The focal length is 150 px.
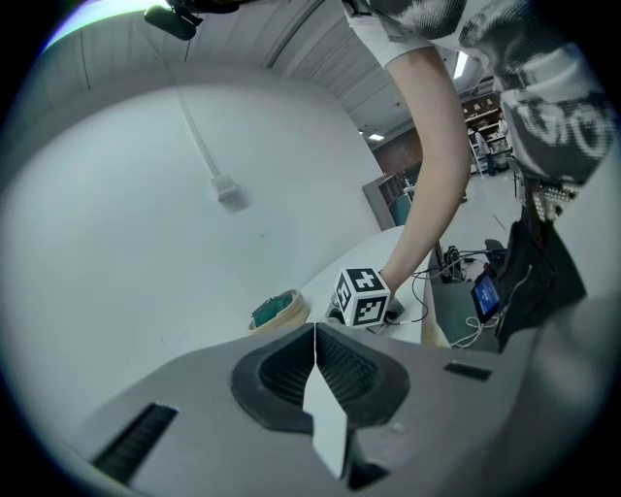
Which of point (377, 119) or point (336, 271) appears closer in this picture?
point (336, 271)

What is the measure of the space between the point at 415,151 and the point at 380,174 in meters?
3.560

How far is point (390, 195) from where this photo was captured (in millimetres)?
1324

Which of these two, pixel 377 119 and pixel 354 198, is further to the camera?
pixel 377 119

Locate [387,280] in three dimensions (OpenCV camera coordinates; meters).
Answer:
(0.144, 0.060, 0.255)

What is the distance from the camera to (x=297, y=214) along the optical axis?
765mm

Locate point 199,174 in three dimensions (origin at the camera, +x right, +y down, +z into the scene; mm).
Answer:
(-472, -314, 492)

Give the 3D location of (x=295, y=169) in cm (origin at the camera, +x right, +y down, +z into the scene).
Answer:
(-9.3, -47.2, 80.9)

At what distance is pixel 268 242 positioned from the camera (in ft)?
2.109

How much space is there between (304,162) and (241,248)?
2.199 feet

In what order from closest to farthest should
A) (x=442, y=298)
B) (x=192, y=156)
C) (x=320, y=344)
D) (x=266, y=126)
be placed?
(x=320, y=344) < (x=192, y=156) < (x=266, y=126) < (x=442, y=298)

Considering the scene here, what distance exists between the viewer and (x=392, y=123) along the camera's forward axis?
3.287m

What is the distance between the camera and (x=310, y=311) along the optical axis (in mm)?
504

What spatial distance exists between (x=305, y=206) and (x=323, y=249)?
27.0 centimetres

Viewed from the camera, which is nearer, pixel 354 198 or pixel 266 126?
pixel 266 126

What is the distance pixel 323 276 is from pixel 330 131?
1.315m

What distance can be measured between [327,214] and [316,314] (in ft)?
2.052

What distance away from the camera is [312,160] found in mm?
919

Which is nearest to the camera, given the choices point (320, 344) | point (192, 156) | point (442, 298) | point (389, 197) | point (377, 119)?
point (320, 344)

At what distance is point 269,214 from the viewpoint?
0.667 metres

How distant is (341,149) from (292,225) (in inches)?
38.82

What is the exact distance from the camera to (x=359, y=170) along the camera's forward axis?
131.8 cm

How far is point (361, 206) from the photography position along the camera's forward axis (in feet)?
3.912
